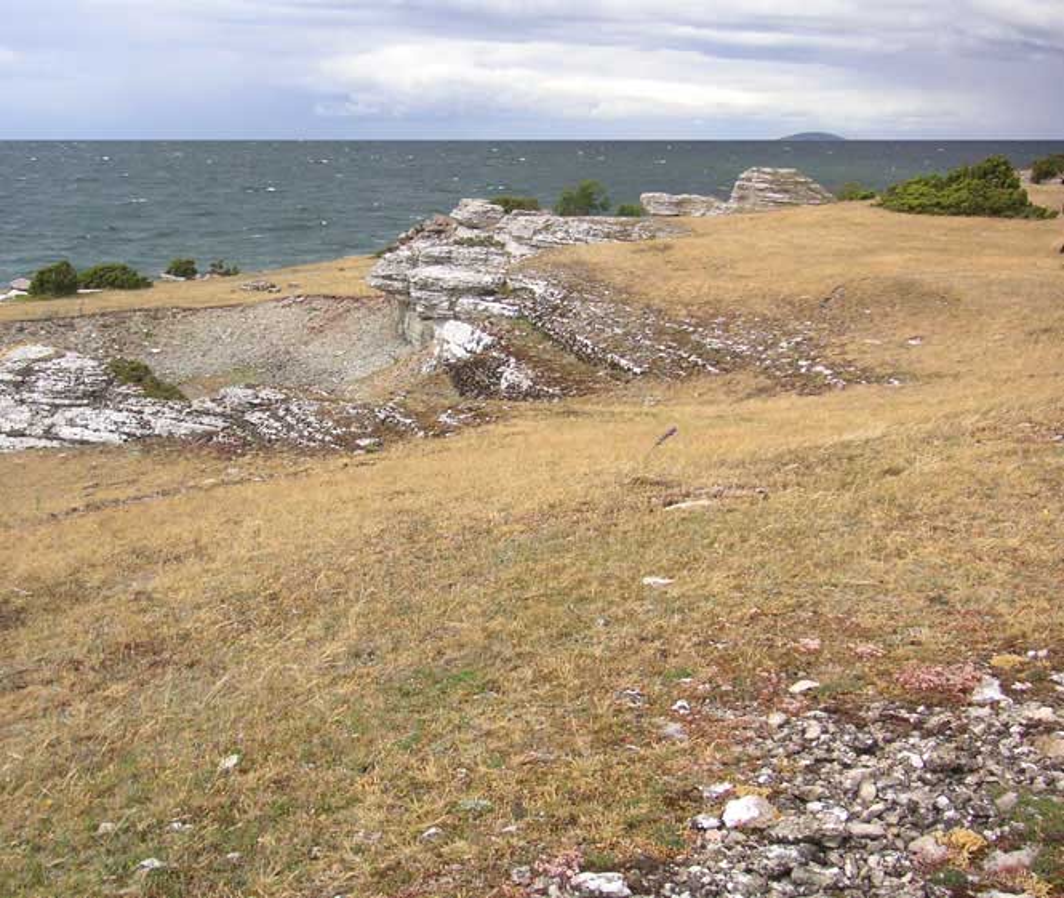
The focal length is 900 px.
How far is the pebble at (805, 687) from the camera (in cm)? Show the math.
Edge pixels: (789, 692), (816, 681)
Real span ≈ 32.7 cm
Span in the image = √((816 − 789)² + (692 − 681)²) = 29 px
Distance = focal length × real span / span in the image = 900 × 32.7 / 29 = 1014.8 cm
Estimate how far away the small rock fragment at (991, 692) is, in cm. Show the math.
Edge pixels: (970, 696), (1006, 696)
Real span ≈ 37.0 cm
Span in the image = 1006 − 970 = 36 px
Distance = focal length × real span / span in the image = 900 × 37.0 / 36 = 925.0 cm
